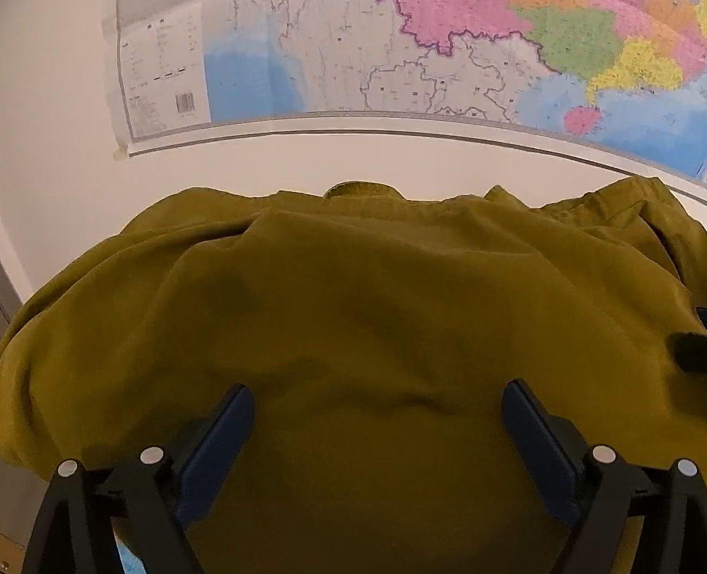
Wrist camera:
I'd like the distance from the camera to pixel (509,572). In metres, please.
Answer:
0.062 metres
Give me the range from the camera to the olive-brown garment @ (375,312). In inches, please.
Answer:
4.7 inches
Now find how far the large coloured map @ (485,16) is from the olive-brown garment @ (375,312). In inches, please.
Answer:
10.4 inches
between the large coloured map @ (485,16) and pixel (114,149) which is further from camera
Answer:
pixel (114,149)
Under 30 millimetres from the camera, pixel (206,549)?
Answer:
no
